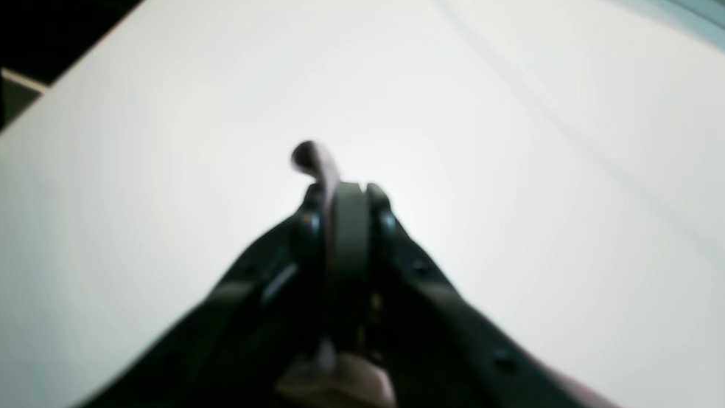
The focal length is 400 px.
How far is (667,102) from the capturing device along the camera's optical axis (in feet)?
1.34

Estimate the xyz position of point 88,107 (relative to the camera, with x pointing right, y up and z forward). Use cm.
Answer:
(-18.8, 6.6, 26.6)

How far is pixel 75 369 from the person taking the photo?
0.574 ft

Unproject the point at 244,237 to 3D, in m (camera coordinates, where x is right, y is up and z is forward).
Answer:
(-0.071, -0.020, 0.235)

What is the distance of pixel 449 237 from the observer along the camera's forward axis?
0.27 m

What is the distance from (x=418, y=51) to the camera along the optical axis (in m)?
0.37

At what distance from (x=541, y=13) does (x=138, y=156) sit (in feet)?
1.35

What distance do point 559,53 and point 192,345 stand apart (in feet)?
1.46

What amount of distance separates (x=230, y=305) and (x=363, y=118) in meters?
0.26

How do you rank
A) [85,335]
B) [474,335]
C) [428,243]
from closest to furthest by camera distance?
1. [474,335]
2. [85,335]
3. [428,243]

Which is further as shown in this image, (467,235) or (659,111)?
(659,111)

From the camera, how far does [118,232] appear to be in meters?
0.22

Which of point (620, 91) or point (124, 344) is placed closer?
point (124, 344)

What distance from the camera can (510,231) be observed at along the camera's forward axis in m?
0.28

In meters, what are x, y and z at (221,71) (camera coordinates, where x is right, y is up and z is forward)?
(-0.109, 0.101, 0.308)

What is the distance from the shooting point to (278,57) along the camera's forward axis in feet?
1.08

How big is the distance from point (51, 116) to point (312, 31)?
210 millimetres

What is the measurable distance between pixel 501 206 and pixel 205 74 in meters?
0.24

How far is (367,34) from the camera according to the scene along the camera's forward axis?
36.8 centimetres

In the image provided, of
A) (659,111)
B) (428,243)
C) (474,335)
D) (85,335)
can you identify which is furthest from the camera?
(659,111)

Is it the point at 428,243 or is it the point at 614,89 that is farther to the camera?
the point at 614,89

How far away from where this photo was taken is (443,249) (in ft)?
0.85

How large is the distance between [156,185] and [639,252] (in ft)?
1.08
